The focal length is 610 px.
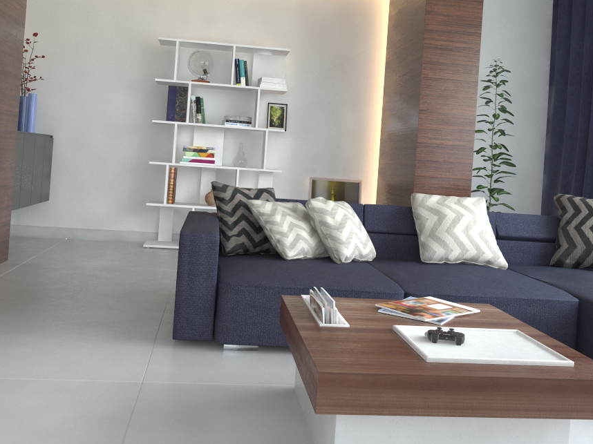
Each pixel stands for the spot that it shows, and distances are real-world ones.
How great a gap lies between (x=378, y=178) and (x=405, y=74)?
1076 mm

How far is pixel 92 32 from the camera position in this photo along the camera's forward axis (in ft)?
17.4

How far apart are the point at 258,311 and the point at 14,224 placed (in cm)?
362

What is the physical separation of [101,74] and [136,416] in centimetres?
408

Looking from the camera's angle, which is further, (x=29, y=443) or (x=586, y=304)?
(x=586, y=304)

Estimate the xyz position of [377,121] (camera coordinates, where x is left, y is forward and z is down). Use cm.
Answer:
(-77, 574, -96)

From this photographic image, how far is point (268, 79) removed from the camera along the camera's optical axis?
5293 millimetres

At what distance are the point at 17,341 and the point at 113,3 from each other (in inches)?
145

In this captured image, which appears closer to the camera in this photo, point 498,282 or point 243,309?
point 243,309

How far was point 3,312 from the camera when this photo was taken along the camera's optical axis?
9.90ft

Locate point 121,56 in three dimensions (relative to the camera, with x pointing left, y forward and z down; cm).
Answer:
(158, 536, -149)

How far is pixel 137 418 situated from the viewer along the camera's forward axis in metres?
1.97

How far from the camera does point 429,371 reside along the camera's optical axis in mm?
1556

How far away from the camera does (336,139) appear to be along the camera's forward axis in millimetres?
5708

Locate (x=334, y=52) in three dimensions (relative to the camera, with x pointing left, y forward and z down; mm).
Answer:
(-356, 5617, -1589)

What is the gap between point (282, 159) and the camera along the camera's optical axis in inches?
223

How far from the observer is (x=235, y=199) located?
130 inches

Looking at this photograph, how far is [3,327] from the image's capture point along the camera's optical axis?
2.78 meters

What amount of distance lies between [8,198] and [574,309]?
3.56 m

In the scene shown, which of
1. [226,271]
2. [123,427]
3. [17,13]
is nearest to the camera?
[123,427]

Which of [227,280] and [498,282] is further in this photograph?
[498,282]

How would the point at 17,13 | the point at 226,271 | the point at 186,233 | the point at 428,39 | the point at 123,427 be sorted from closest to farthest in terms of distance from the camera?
the point at 123,427
the point at 186,233
the point at 226,271
the point at 17,13
the point at 428,39

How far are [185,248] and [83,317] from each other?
0.77 m
